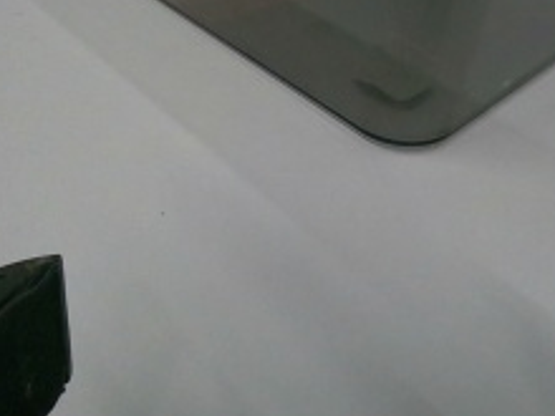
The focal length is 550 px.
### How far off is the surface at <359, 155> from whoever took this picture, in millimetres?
Roughly 175mm.

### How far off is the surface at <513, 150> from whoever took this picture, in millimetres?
Roughly 176mm.

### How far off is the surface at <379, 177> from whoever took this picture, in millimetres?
Roughly 168mm.

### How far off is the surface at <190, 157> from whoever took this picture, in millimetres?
Roughly 175mm.

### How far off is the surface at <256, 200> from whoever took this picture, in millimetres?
Roughly 162mm.

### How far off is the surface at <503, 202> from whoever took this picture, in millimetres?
Roughly 160mm.

